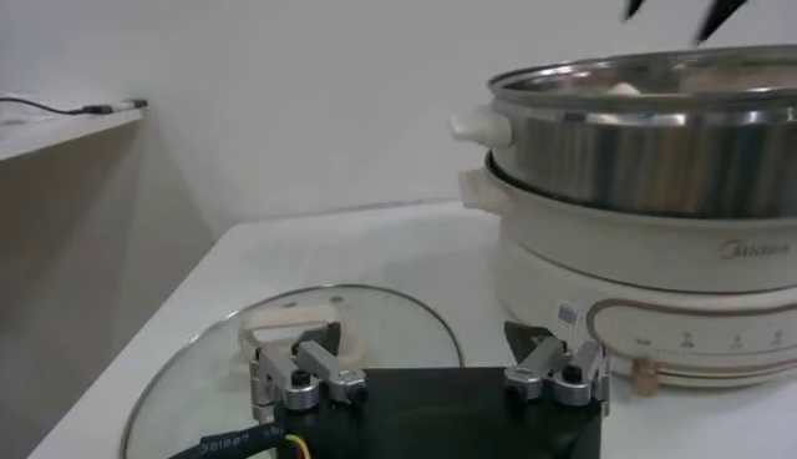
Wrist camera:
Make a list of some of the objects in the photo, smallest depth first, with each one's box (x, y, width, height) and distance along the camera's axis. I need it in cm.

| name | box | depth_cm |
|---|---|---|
| stainless steel steamer pot | [451, 46, 346, 174] | 22.8 |
| white electric cooker | [460, 166, 337, 228] | 28.1 |
| glass pot lid | [120, 284, 343, 175] | 36.5 |
| white shelf | [0, 110, 142, 51] | 45.3 |
| black cable | [0, 97, 148, 19] | 57.9 |

